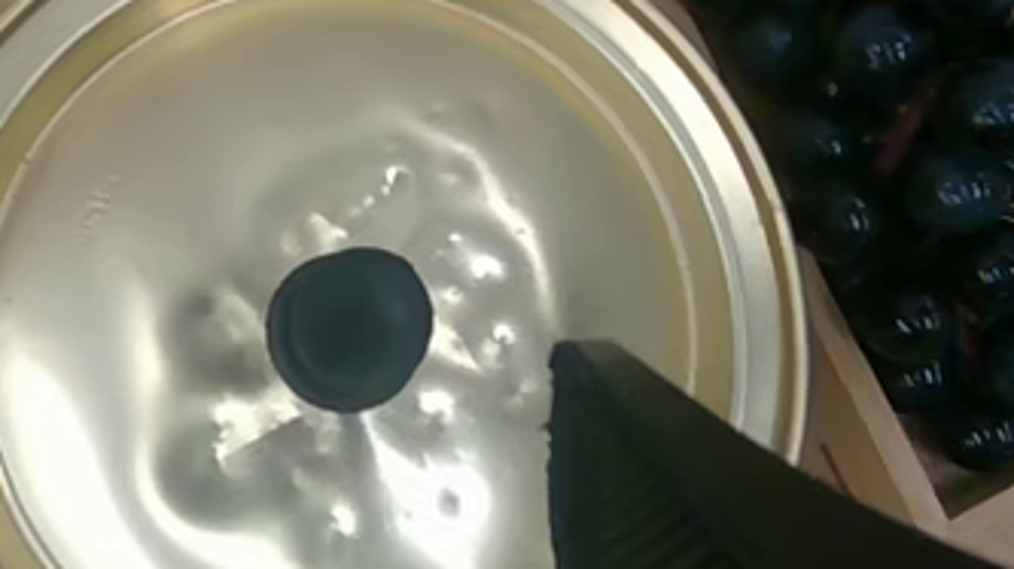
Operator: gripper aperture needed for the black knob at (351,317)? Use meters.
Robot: 0.027 meters
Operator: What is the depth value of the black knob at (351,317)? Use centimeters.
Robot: 19.1 centimeters
